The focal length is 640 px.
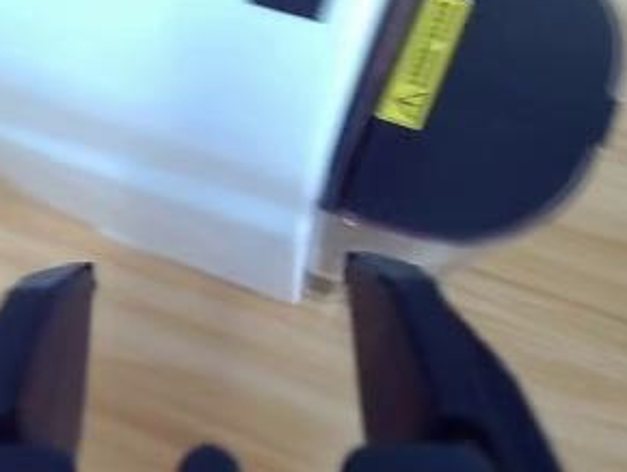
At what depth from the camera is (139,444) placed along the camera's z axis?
0.338m

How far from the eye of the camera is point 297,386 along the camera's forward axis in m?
0.351

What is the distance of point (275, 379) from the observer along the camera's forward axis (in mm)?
352

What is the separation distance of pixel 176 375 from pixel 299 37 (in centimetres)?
23.8

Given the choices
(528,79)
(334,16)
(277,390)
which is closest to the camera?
(334,16)

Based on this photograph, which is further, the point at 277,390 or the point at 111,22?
the point at 277,390

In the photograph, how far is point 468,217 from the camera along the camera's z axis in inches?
7.91

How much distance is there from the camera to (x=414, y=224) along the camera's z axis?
200 millimetres

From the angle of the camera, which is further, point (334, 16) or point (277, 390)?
point (277, 390)

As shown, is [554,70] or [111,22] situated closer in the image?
[111,22]

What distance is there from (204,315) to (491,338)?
0.516 ft

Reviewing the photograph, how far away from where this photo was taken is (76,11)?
0.170m

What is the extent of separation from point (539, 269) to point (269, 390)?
0.161m

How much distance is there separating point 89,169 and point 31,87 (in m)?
0.050

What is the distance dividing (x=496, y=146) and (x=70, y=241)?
10.12 inches

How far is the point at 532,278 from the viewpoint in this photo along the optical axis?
0.373 m

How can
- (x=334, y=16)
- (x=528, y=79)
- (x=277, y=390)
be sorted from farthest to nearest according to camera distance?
(x=277, y=390)
(x=528, y=79)
(x=334, y=16)

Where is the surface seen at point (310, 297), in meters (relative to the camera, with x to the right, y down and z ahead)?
(-0.002, 0.035, 0.365)

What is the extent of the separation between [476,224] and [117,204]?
15.5cm

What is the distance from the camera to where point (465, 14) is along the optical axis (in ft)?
0.715

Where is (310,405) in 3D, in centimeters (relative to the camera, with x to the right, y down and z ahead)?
(-0.1, 9.3, 34.9)

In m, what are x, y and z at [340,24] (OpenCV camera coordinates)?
(0.006, -0.049, 0.160)

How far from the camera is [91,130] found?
0.206 meters
